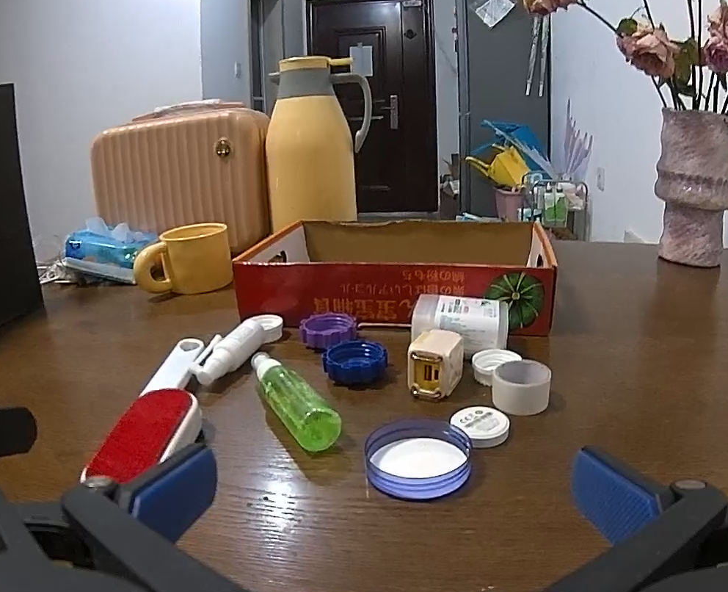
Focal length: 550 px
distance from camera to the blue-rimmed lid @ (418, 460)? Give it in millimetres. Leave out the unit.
335
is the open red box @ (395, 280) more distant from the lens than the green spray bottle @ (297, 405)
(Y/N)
Y
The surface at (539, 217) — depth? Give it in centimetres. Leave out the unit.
227.9
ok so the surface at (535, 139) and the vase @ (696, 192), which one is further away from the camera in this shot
surface at (535, 139)
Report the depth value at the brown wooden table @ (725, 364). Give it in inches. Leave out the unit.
16.9
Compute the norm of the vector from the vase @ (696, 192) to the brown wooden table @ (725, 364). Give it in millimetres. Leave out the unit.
372
